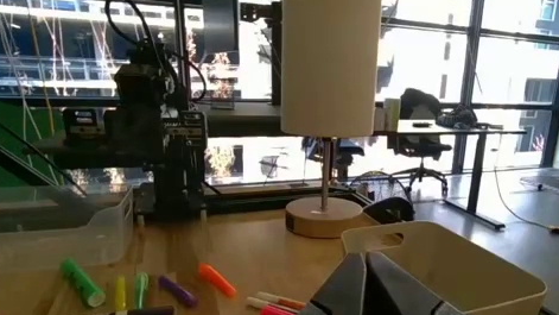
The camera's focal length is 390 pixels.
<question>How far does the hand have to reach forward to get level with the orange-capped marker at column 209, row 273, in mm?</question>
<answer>335 millimetres</answer>
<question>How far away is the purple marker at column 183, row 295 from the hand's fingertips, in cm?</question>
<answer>39.7 centimetres</answer>
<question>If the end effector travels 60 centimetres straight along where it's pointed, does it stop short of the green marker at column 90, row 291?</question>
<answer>No</answer>
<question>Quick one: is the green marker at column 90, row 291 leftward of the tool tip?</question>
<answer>Yes</answer>
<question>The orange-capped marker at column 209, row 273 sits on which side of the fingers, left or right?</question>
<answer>Left</answer>
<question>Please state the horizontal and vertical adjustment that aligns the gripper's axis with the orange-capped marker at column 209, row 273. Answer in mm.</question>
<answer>169 millimetres left, 205 millimetres down</answer>
